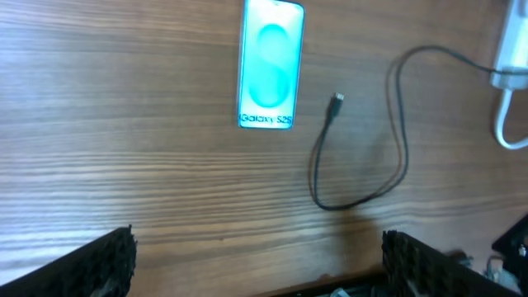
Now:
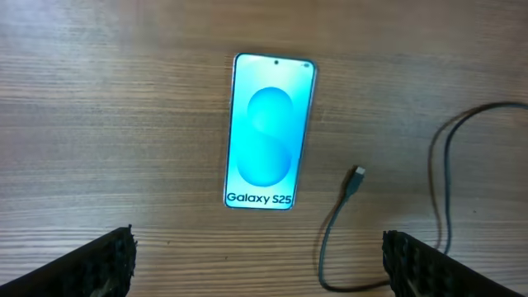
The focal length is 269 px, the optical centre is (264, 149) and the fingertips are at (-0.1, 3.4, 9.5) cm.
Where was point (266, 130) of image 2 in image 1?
[270, 60]
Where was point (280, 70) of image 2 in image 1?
[279, 10]
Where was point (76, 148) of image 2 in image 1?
[112, 74]
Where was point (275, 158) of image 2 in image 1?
[278, 84]
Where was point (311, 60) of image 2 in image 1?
[301, 4]
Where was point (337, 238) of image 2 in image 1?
[325, 159]
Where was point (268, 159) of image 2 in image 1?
[272, 84]
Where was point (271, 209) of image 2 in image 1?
[275, 128]
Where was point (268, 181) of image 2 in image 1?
[273, 103]
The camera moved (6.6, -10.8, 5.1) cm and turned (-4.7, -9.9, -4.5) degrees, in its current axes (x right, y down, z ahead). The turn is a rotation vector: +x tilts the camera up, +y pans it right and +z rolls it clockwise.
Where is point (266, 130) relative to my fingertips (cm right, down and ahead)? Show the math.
In image 1: (270, 60)
Lens distortion: small
Without the rotation = (270, 60) rotated by (4.7, 9.9, 4.5) degrees = (326, 35)
Shift in y = 35 − 130 = -95 px
Pixels from centre = 35 − 149 = -114 px
Depth = (focal length × move down − pixels from centre × move ahead) / shift = (269 × (-10.8) − (-114) × 5.1) / (-95) = (-2905.2 − (-581.4)) / (-95) = -2323.8 / (-95) = 24.5 cm
Right of the camera = (x − centre x) × depth / focal length = (266 − 264) × 24.5 / 269 = 0.2 cm
Down from the camera = (y − centre y) × depth / focal length = (130 − 149) × 24.5 / 269 = -1.7 cm
Offset = (right, down, depth) − fingertips = (0.2, -1.7, 24.5) − (-0.1, 3.4, 9.5) = (0.3, -5.1, 15.0) cm
Between the fingers? no
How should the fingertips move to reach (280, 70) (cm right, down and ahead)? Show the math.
In image 1: (279, 10)
Lens distortion: small
Without the rotation = (279, 10) rotated by (4.7, 9.9, 4.5) degrees = (341, -20)
Shift in y = -20 − 70 = -90 px
Pixels from centre = -20 − 149 = -169 px
Depth = (focal length × move down − pixels from centre × move ahead) / shift = (269 × (-10.8) − (-169) × 5.1) / (-90) = (-2905.2 − (-861.9)) / (-90) = -2043.3 / (-90) = 22.7 cm
Right of the camera = (x − centre x) × depth / focal length = (280 − 264) × 22.7 / 269 = 1.4 cm
Down from the camera = (y − centre y) × depth / focal length = (70 − 149) × 22.7 / 269 = -6.7 cm
Offset = (right, down, depth) − fingertips = (1.4, -6.7, 22.7) − (-0.1, 3.4, 9.5) = (1.5, -10.1, 13.2) cm
Between the fingers? no
